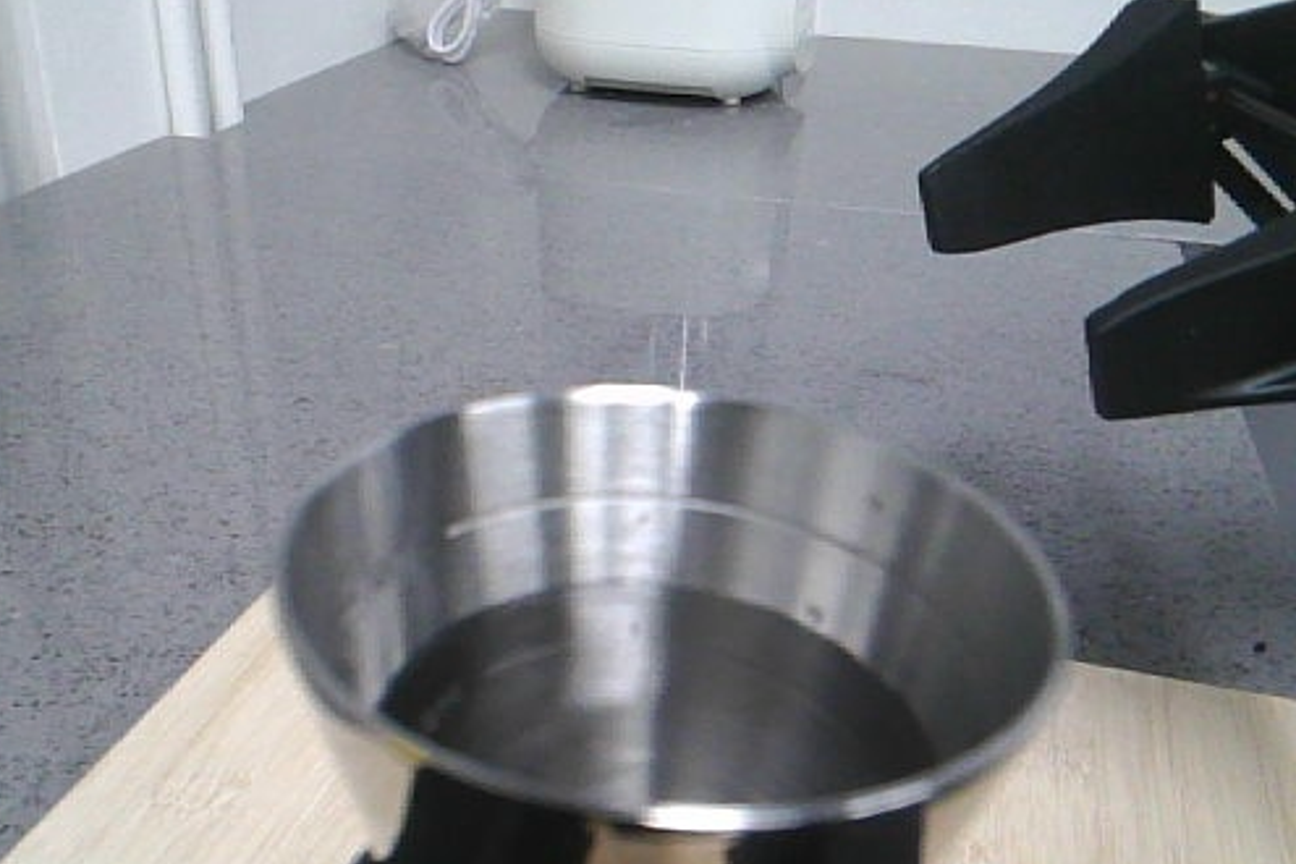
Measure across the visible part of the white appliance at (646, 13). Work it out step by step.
True size ≈ 21.2 cm
Edges: (535, 13), (812, 13)
Size in pixels = 812 − 535 = 277 px
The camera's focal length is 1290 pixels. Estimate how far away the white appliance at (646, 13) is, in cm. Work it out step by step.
Depth = focal length × true size ÷ size in pixels = 1290 × 21.2 ÷ 277 = 98.7 cm
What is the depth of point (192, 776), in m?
0.291
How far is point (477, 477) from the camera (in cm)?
10.0
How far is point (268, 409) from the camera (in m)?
0.499
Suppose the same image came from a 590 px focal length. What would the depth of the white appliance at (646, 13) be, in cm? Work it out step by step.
Depth = focal length × true size ÷ size in pixels = 590 × 21.2 ÷ 277 = 45.2 cm
